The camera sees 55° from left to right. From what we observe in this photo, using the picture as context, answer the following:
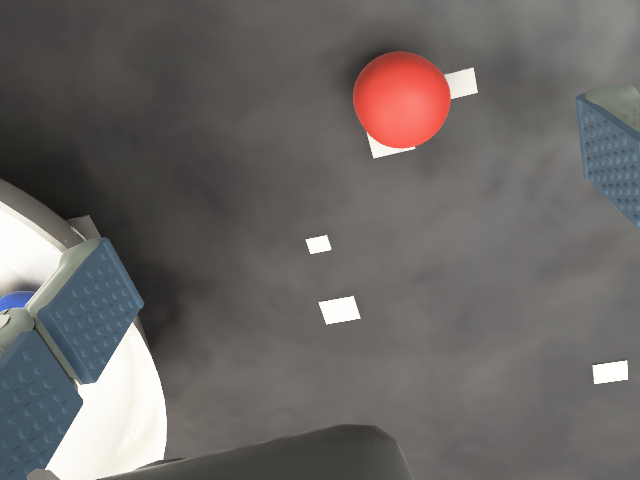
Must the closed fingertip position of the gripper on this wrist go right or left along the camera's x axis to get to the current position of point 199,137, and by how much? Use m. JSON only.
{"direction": "left", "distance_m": 0.043}

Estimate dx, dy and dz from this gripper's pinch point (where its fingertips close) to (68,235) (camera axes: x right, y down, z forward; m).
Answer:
(-0.080, 0.007, 0.017)

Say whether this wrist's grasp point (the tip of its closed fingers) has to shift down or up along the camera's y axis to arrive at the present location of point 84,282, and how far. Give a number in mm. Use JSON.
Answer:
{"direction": "down", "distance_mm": 20}

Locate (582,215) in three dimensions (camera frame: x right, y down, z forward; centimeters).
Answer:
(8.9, -0.8, 20.8)

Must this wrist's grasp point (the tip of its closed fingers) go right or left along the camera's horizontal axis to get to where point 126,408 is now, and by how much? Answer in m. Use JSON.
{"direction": "left", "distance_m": 0.080}

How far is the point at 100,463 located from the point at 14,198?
0.128m

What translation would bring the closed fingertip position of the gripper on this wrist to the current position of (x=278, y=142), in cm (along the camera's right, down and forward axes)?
(-1.7, -2.3, 3.1)

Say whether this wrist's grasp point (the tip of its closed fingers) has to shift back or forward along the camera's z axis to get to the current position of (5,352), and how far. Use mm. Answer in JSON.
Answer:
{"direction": "back", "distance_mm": 39}

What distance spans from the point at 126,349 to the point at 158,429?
0.132 ft

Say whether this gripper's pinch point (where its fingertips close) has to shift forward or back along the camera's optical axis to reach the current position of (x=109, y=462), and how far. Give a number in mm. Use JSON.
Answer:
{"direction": "forward", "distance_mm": 77}

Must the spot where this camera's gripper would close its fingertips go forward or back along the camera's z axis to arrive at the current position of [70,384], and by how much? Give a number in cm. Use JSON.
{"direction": "back", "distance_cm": 2.5}

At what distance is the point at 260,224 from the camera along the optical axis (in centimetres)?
22.0

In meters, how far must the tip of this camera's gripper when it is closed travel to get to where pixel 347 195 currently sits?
0.040

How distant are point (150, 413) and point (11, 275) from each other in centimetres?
7.5

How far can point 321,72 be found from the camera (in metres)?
0.190

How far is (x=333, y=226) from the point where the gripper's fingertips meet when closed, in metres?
0.046

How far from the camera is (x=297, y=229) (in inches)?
8.66

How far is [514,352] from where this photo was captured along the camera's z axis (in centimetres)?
24.1

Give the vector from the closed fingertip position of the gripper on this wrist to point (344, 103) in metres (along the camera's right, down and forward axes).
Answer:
(0.005, -0.034, 0.022)

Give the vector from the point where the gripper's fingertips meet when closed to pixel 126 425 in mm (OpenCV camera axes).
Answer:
(-80, 83, 74)
